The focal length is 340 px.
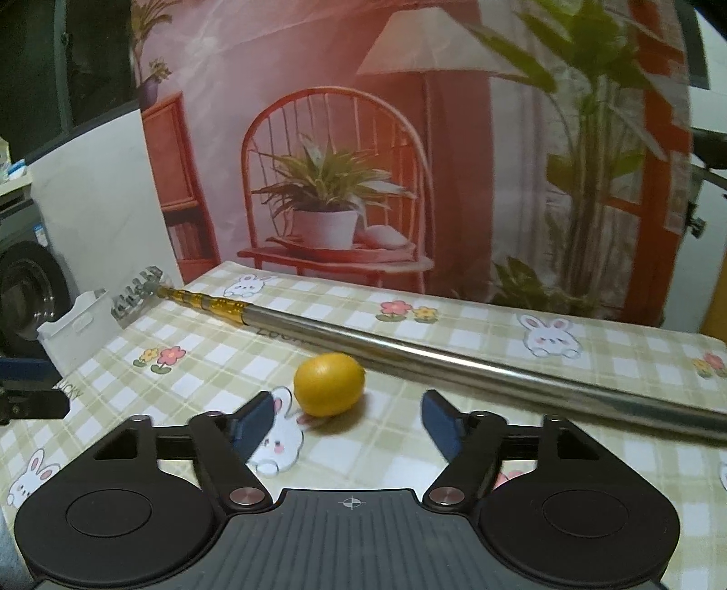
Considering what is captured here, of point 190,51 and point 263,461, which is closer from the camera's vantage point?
point 263,461

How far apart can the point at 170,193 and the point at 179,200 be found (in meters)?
0.042

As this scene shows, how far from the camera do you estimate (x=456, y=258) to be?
24.23 inches

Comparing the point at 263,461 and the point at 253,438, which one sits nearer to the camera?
the point at 253,438

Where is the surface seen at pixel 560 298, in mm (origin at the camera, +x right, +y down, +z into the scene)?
(399, -35, 555)

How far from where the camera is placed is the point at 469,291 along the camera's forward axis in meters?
0.639

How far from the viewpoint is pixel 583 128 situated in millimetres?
384

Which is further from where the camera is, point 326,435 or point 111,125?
point 111,125

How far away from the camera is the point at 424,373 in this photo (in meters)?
0.318

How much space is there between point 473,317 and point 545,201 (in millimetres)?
274

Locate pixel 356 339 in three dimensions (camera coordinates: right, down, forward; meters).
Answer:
(0.006, 0.023, 0.351)

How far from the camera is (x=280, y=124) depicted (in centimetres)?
58.4

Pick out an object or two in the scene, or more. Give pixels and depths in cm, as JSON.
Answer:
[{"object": "metal pole", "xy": [455, 359], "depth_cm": 30.2}, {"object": "yellow citrus fruit", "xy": [328, 384], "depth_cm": 27.4}]

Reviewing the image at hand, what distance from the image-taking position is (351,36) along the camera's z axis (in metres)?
0.438

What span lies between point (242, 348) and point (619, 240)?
62.9cm

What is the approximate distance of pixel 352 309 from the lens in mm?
453

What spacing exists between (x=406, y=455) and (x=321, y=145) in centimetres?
55.5

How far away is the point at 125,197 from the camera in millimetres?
1090
